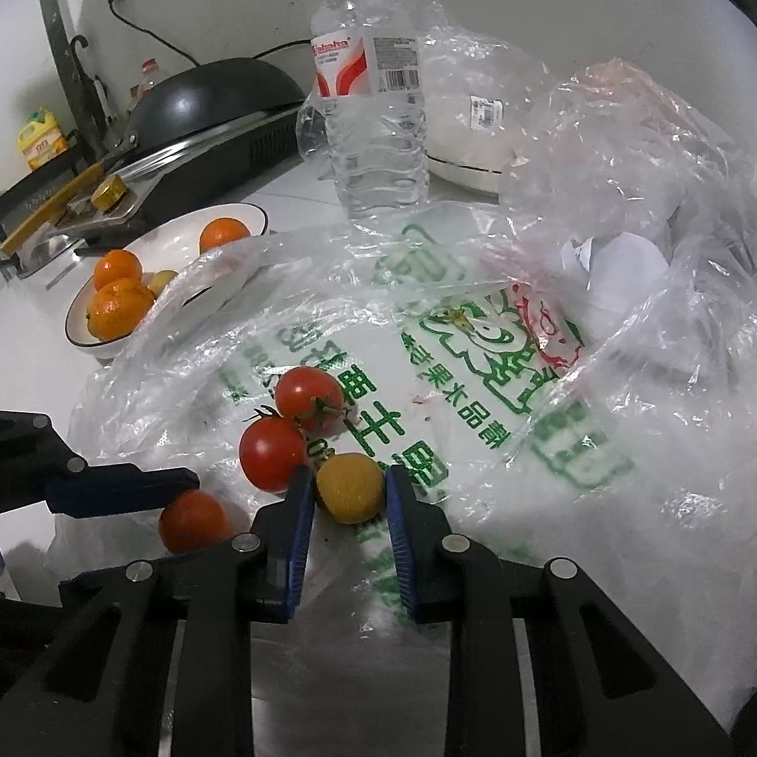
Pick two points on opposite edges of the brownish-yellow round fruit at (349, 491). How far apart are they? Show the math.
Physical size ≈ 2.4 cm
Endpoints: (349, 453), (349, 524)
Apparent size = 524 - 453 = 71 px
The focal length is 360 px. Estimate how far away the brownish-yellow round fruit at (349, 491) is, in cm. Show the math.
Distance = focal length · physical size / apparent size = 360 · 2.4 / 71 = 12.2 cm
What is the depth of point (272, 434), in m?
0.13
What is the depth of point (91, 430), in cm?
16.9
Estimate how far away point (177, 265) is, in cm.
27.2
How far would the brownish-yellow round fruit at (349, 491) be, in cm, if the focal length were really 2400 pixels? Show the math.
Distance = focal length · physical size / apparent size = 2400 · 2.4 / 71 = 81.1 cm
